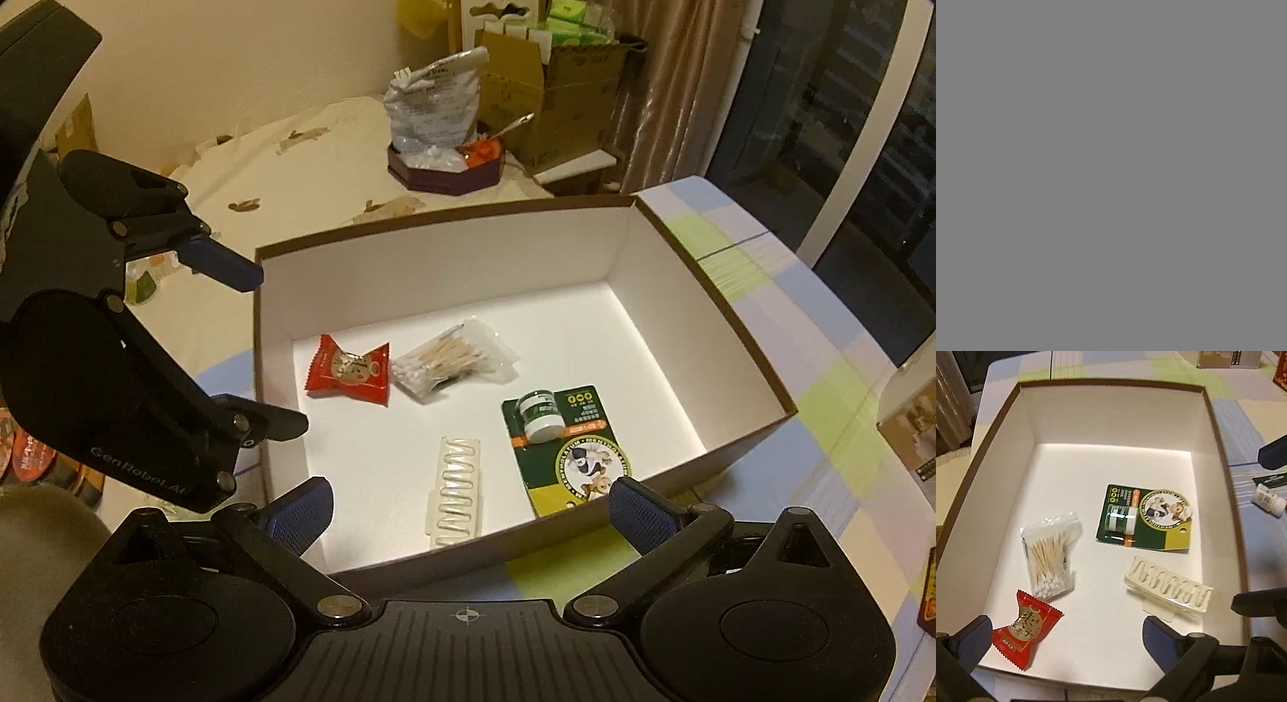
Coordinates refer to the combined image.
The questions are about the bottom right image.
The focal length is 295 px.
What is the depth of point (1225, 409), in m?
0.439
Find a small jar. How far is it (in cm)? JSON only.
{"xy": [1144, 517], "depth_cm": 34.9}
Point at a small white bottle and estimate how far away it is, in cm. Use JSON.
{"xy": [1268, 498], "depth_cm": 31.8}
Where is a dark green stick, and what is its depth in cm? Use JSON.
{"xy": [1273, 479], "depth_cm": 34.5}
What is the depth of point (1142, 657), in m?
0.275
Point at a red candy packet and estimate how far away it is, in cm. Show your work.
Location: (1026, 630)
Endpoints: (1004, 656), (1042, 600)
Apparent size = sqrt((1042 - 1004)**2 + (656 - 600)**2) = 68 px
Physical size ~ 6.9 cm
Depth = focal length * physical size / apparent size = 295 * 6.9 / 68 = 29.9 cm
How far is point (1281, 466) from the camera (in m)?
0.148
